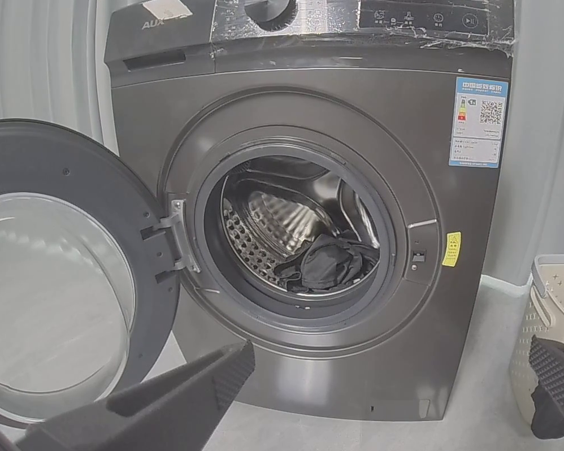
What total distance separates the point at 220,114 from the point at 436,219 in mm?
333

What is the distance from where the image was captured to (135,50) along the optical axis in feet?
1.303

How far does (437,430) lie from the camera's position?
21.12 inches

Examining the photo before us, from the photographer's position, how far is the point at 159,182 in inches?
19.45

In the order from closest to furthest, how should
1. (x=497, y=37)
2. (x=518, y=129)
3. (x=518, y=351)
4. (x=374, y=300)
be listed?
1. (x=497, y=37)
2. (x=374, y=300)
3. (x=518, y=351)
4. (x=518, y=129)

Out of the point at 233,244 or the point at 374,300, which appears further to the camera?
the point at 233,244

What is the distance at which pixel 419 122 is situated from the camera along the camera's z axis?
30.9cm

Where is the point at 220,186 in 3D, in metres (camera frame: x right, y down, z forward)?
(-0.100, -0.061, 0.484)

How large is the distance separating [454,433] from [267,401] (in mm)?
437

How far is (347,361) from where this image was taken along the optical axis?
51.8 cm

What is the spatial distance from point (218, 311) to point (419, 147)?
0.467m

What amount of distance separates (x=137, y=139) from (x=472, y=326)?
1.005m

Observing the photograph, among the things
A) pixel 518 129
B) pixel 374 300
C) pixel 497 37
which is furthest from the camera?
pixel 518 129

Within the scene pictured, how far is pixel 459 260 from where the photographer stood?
1.192ft

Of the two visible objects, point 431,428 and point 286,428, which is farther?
point 286,428

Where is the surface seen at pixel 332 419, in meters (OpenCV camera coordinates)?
(0.089, 0.466, 0.637)

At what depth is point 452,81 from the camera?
27.2 cm

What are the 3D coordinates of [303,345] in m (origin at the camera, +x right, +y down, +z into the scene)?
(0.030, 0.222, 0.538)

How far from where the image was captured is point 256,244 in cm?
66.6

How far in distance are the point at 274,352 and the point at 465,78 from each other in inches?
22.10

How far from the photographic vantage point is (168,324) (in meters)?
0.520

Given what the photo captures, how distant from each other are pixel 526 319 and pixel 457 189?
0.470 m
